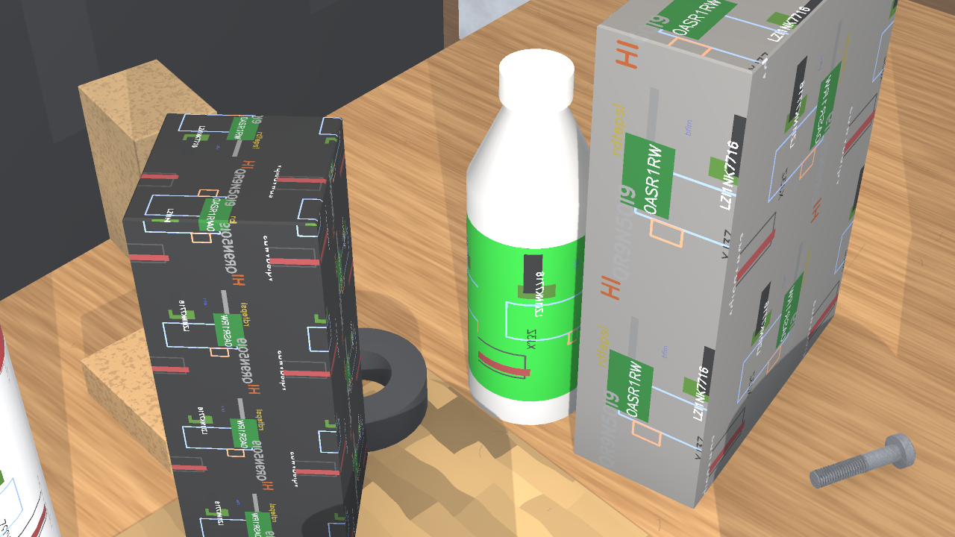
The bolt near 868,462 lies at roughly 608 millimetres from the camera.
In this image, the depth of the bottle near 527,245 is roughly 577 millimetres.
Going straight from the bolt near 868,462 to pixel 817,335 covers 91 millimetres.
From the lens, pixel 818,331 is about 683 millimetres away.
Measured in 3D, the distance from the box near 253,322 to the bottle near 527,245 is 134 millimetres.
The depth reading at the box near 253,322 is 491 millimetres.
